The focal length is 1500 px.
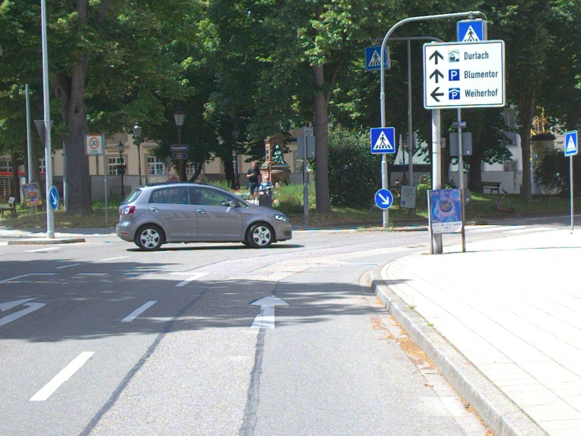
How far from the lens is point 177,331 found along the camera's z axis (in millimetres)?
15229

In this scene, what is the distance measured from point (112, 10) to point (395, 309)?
1364 inches

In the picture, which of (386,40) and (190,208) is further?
(386,40)

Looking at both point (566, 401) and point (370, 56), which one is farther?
point (370, 56)

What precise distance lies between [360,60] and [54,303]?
117ft

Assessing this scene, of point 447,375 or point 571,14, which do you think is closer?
point 447,375

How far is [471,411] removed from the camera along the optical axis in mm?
9783

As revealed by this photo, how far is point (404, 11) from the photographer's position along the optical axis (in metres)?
48.6

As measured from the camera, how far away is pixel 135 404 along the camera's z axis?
10092 mm

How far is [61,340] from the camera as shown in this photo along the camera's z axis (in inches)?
562

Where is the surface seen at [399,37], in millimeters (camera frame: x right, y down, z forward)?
(3880, -6403, 53652)

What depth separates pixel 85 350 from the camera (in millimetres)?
13354

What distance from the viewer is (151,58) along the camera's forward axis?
5253 centimetres

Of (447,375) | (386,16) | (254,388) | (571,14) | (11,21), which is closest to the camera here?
(254,388)

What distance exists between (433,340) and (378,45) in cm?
4196

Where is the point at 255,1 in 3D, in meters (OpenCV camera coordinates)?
(-1.25, -7.70, 53.90)

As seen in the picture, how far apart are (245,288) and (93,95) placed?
1154 inches

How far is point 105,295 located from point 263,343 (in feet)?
21.8

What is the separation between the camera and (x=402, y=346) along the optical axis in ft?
44.7

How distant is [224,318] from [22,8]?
31846 mm

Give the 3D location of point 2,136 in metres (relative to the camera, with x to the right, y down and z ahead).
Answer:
(-14.44, -4.07, 75.34)

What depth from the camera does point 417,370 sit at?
469 inches

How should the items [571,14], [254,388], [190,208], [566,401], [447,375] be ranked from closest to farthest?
[566,401], [254,388], [447,375], [190,208], [571,14]
